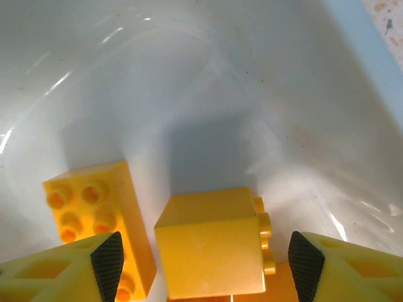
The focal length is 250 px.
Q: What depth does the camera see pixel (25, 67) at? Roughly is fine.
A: 10 cm
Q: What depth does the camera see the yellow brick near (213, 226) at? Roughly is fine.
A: 9 cm
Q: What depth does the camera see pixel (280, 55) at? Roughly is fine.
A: 10 cm
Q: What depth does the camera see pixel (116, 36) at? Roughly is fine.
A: 10 cm
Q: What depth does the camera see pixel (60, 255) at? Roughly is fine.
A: 7 cm
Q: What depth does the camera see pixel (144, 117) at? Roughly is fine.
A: 11 cm
